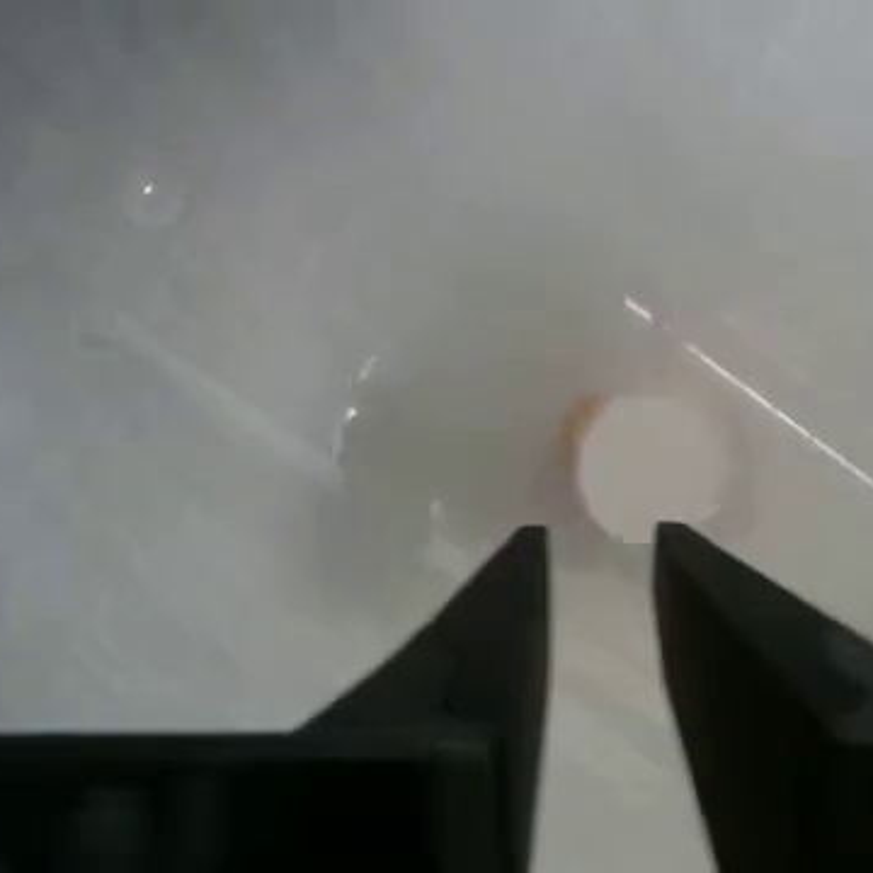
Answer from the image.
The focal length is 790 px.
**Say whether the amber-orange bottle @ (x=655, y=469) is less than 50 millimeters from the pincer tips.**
Yes

